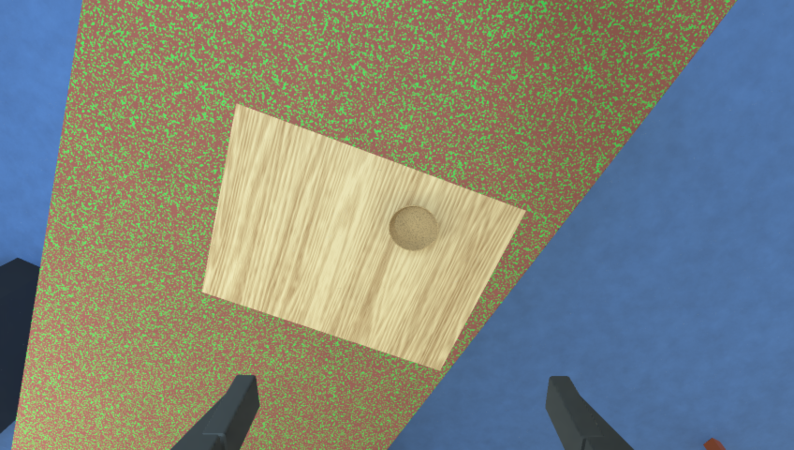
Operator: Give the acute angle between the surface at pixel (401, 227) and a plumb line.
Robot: ~89°
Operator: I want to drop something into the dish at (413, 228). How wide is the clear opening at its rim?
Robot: ~2.3 in
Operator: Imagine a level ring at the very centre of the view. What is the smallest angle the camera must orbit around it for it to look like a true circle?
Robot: ~24°
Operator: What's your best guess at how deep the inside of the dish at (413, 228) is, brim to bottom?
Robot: ~0.5 in
